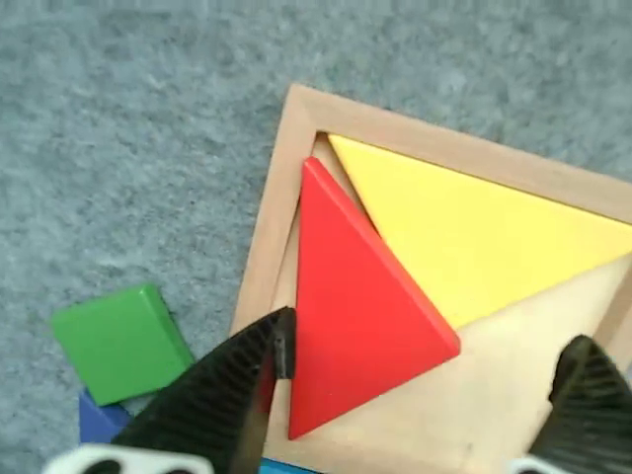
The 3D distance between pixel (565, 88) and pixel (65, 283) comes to 16.2 centimetres.
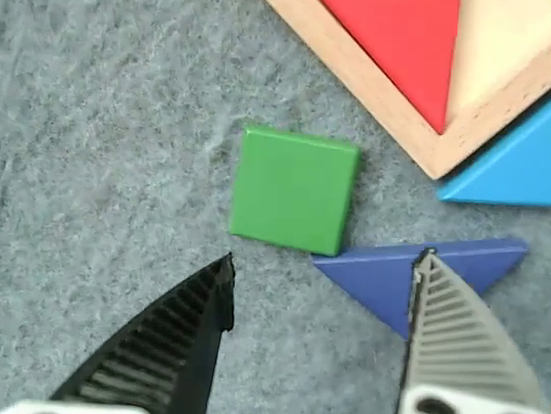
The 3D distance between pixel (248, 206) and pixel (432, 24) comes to 7.2 centimetres.
